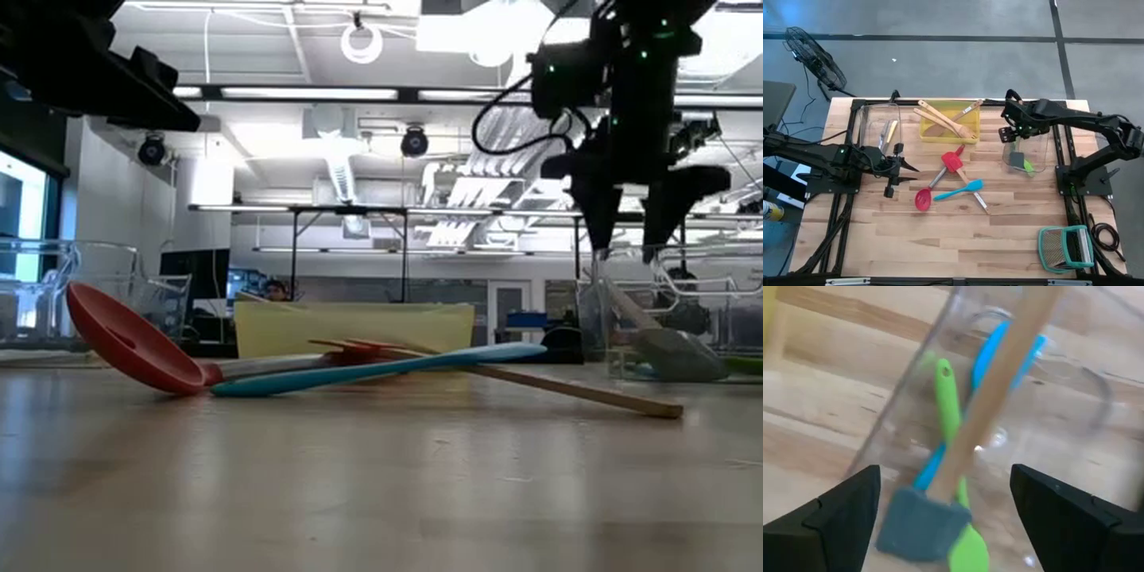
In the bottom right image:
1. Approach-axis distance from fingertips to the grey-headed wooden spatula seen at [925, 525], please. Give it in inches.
2.3 in
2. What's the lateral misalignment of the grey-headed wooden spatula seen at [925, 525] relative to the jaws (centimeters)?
1.1 cm to the left
